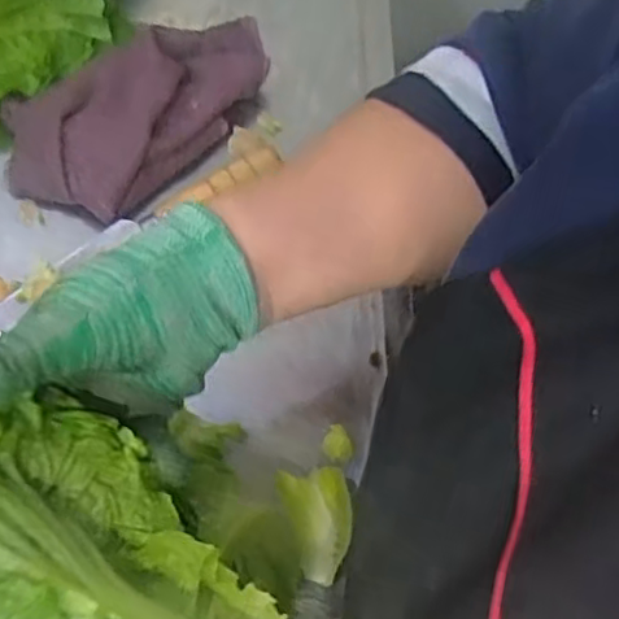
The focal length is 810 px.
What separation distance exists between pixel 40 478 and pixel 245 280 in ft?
0.367

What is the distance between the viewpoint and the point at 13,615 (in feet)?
0.761

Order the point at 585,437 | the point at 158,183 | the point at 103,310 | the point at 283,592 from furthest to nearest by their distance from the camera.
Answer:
the point at 158,183, the point at 283,592, the point at 103,310, the point at 585,437

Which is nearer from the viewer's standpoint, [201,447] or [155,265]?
[155,265]

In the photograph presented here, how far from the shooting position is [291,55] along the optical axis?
0.576m

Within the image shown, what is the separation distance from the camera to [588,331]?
24.2cm

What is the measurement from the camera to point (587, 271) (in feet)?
0.800

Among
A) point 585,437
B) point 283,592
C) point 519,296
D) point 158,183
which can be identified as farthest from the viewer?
point 158,183

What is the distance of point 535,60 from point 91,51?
32.2 centimetres

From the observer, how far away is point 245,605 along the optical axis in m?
0.282

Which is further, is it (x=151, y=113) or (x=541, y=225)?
(x=151, y=113)

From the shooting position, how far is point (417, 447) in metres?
0.289

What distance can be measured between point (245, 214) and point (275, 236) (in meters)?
0.015

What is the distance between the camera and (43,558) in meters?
0.242

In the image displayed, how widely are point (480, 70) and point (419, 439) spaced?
155mm

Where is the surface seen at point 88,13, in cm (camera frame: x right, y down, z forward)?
(-14.8, -19.6, 54.1)

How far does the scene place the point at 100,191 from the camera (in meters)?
0.502

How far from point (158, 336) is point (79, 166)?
23.8cm

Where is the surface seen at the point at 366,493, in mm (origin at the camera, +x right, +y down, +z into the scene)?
(21, 69, 301)

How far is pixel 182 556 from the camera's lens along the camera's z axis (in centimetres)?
27.5

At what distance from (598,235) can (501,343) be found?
0.152ft

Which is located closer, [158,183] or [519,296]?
[519,296]

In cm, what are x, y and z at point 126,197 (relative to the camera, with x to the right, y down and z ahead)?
(-11.6, -7.0, 50.7)
